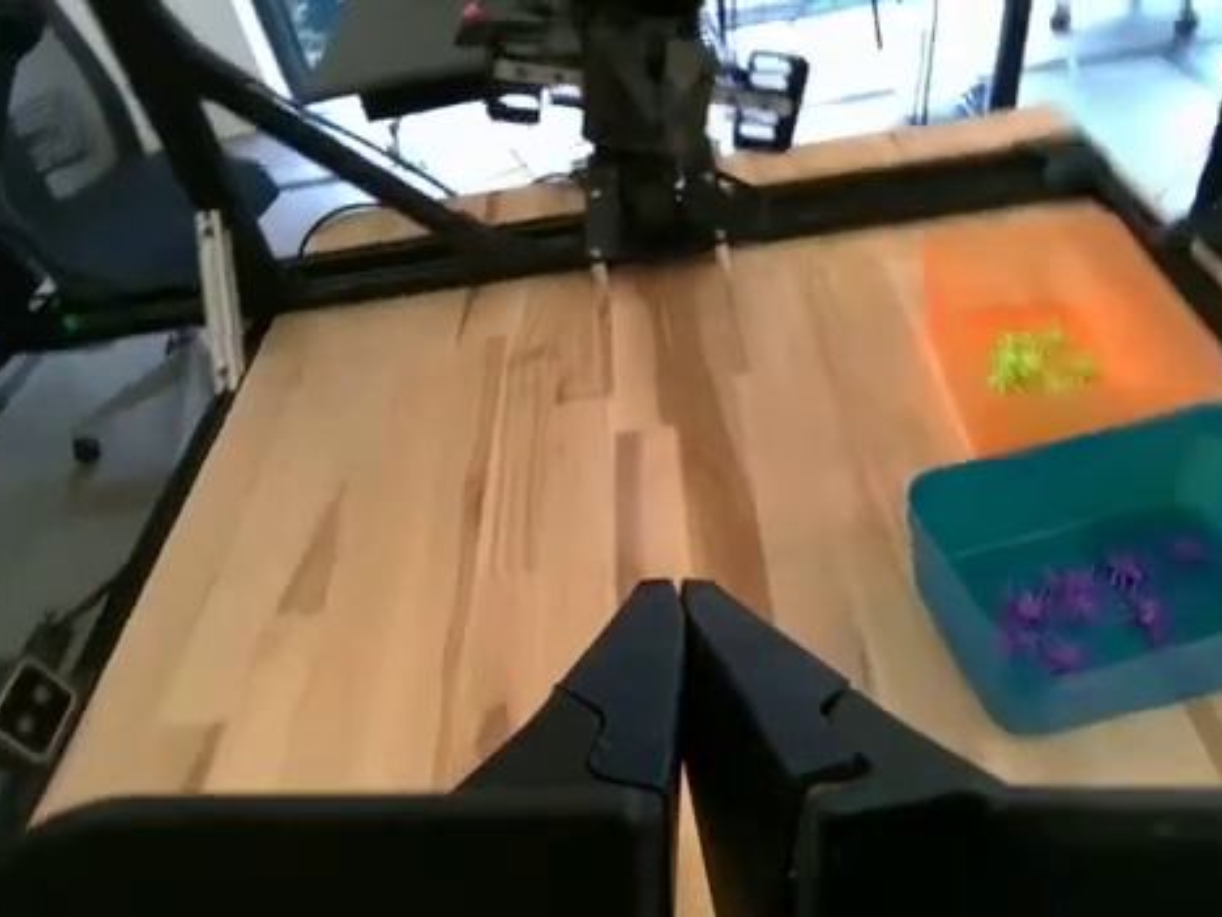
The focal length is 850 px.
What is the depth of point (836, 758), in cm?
6.2
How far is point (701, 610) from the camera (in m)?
0.095
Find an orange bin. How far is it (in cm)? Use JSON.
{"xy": [1050, 270], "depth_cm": 64.1}
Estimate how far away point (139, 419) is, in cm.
221.9
